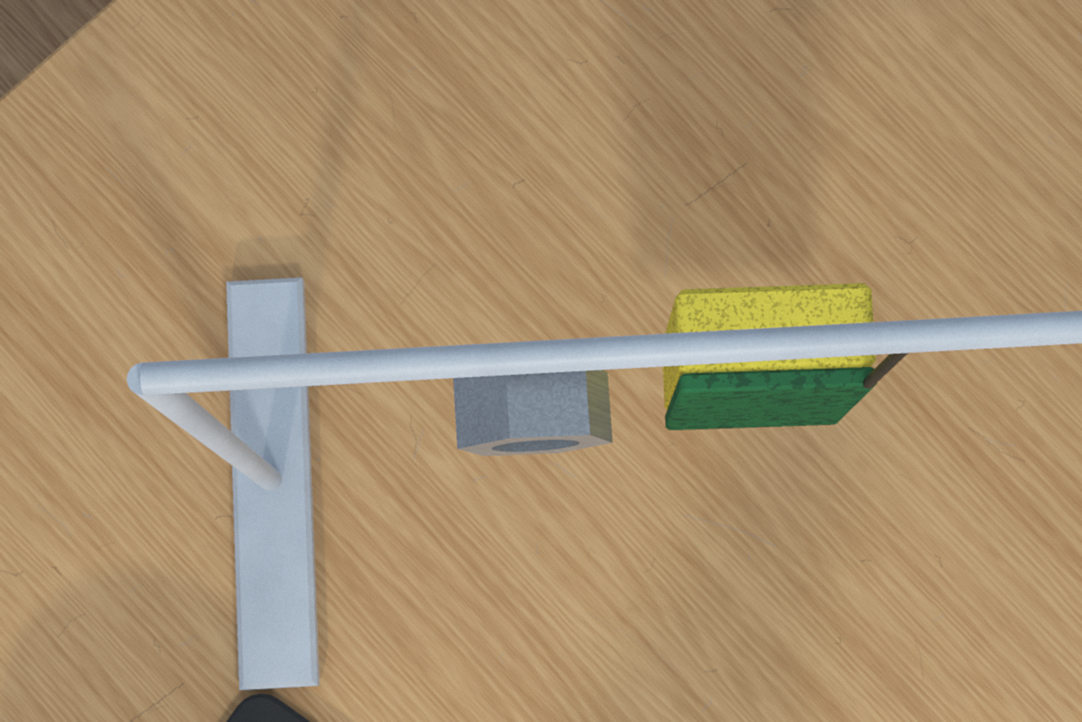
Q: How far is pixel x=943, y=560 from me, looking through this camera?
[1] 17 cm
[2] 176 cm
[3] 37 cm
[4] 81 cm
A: 4
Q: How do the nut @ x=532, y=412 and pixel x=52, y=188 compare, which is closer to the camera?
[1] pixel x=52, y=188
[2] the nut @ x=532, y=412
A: 2
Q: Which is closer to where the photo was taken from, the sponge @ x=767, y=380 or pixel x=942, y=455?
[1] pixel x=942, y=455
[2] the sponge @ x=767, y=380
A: 2
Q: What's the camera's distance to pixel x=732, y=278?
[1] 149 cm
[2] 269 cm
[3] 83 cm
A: 3
